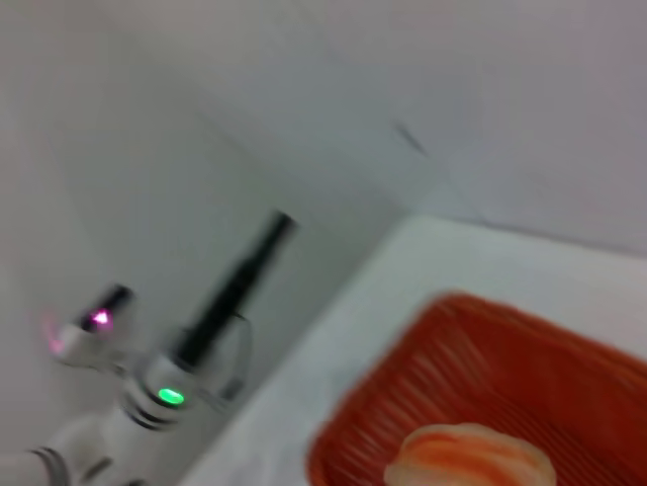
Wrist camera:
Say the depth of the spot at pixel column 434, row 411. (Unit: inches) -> Roughly 20.2 in.
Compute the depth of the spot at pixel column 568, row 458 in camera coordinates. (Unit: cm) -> Roughly 42.7 cm.
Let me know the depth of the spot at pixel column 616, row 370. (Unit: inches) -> Roughly 14.0 in.
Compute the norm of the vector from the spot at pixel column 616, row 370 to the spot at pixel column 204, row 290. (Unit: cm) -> Roughly 88.7 cm.
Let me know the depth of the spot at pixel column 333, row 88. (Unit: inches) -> Roughly 27.3 in.
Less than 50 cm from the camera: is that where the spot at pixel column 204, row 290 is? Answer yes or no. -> No.
